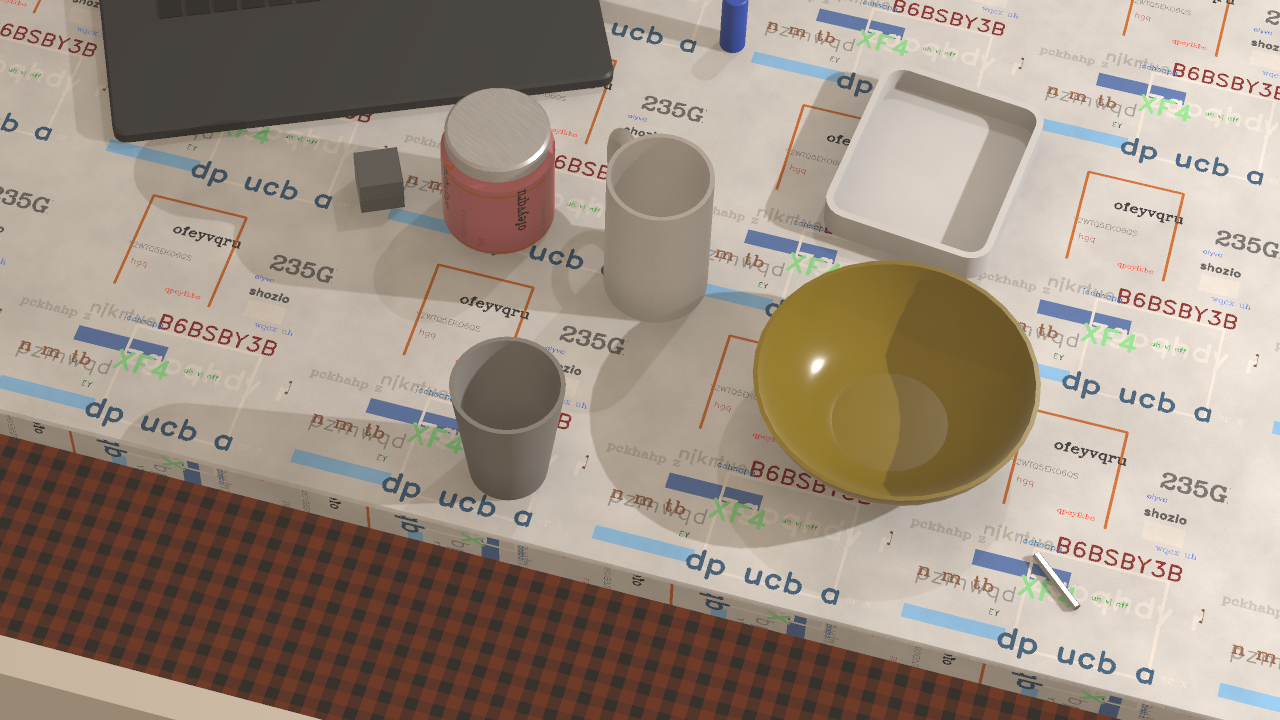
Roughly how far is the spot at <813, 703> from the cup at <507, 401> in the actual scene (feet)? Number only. 2.5
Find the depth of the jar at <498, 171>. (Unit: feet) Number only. 7.1
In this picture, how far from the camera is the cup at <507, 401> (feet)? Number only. 7.0
